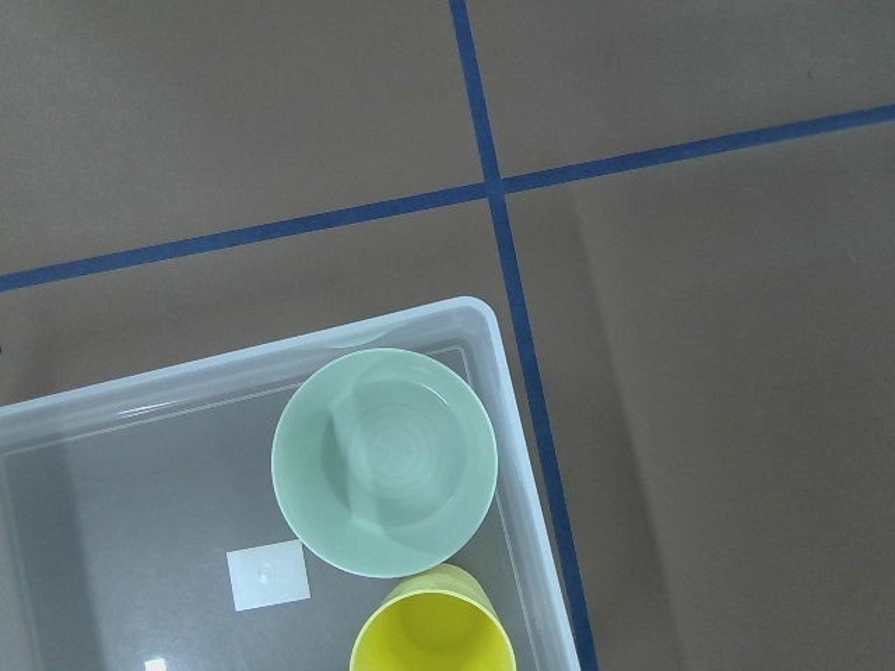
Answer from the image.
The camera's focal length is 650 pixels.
Quick check: width of the mint-green bowl? Give it in metres.
=> 0.120
how far the yellow cup @ (437,622) from the mint-green bowl @ (383,460)
Give it in metres.
=> 0.098
